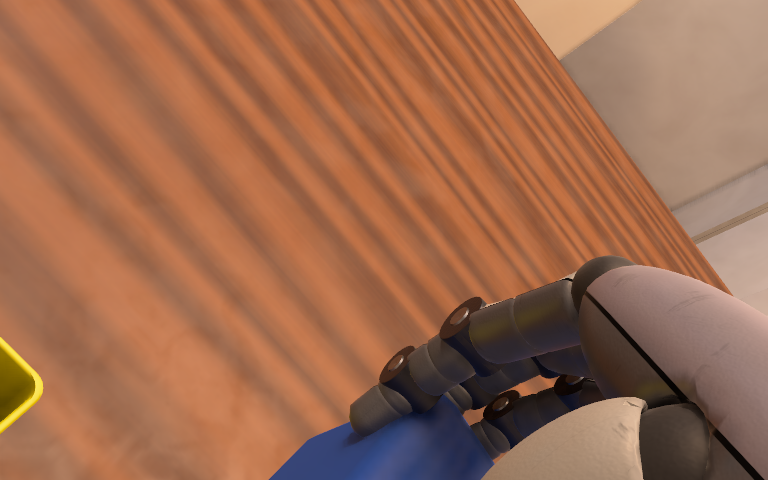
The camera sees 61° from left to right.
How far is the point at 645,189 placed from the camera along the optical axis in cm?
109.3

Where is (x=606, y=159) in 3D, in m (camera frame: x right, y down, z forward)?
(0.346, -0.125, 1.022)

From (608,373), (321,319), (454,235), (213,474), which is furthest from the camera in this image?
(454,235)

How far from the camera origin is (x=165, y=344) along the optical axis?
35.4 centimetres

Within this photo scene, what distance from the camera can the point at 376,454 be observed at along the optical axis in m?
0.146

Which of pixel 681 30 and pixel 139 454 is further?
pixel 681 30

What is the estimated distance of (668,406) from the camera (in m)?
0.079

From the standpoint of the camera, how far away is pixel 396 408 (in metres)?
0.157

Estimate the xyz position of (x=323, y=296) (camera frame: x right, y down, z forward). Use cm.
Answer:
(-4.2, 3.9, 45.4)

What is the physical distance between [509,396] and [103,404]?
0.223 metres

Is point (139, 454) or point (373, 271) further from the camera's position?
point (373, 271)

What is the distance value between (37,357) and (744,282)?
2737mm

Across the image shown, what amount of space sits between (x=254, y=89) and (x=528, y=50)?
613 millimetres

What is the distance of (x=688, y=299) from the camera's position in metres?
0.093

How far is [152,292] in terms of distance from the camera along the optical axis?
0.363m

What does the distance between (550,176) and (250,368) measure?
55.6cm

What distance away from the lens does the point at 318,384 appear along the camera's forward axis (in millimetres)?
415

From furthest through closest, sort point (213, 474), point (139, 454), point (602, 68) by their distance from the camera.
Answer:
point (602, 68) → point (213, 474) → point (139, 454)

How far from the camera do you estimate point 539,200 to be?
0.777 m

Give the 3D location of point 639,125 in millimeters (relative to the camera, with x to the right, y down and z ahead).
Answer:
(1401, -628, 3604)

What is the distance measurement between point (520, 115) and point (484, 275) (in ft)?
1.058

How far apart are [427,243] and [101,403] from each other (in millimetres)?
319
